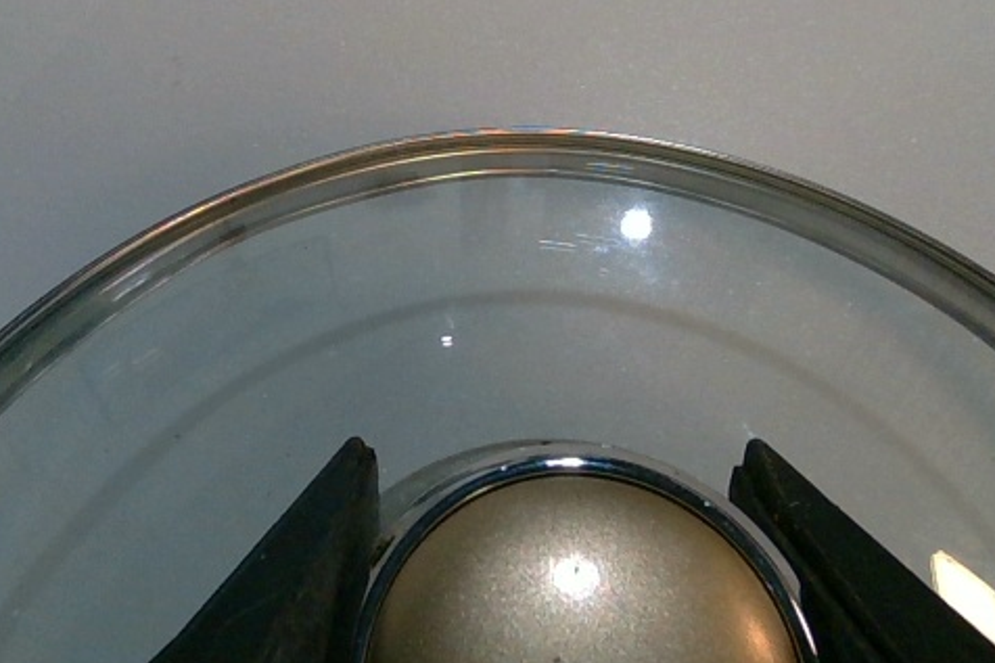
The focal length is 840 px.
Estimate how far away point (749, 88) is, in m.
0.23
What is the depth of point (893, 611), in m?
0.07
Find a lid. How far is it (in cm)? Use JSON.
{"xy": [521, 283], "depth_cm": 19.5}
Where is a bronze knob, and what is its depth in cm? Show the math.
Pixel: (582, 636)
Endpoints: (366, 627), (801, 627)
Apparent size = 801 − 366 = 435 px
True size ≈ 4.0 cm
Depth = focal length × true size / apparent size = 840 × 4.0 / 435 = 7.7 cm
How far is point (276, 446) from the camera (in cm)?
18.5
